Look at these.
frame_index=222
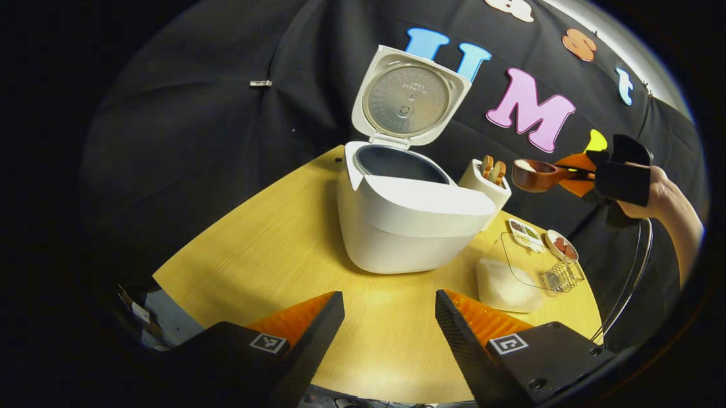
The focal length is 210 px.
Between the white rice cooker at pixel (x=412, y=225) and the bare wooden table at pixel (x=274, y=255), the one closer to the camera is the white rice cooker.
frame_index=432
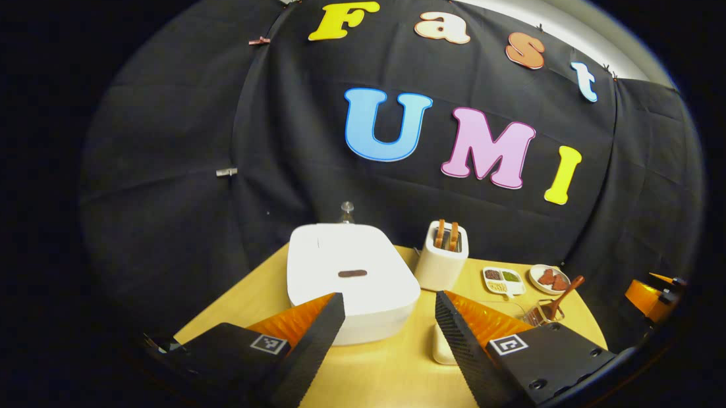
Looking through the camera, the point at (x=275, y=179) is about 84.6 centimetres away.
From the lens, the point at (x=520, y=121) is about 57.1 centimetres away.
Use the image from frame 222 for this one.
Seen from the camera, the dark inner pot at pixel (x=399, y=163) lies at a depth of 47.1 centimetres.
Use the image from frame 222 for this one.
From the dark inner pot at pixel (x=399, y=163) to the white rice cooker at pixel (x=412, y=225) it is 25.7 centimetres.
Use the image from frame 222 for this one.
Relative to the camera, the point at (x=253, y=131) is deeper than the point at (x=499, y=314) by 65.3 centimetres.
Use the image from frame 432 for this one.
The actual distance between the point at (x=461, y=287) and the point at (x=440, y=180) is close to 44.0 centimetres.
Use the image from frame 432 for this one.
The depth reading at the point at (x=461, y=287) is 56.2 centimetres.
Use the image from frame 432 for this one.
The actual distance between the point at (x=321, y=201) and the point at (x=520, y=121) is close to 86.5 centimetres.
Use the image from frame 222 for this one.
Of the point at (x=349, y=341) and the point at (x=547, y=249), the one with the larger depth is the point at (x=547, y=249).
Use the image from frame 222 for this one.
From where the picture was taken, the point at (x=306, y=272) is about 32.8 centimetres away.
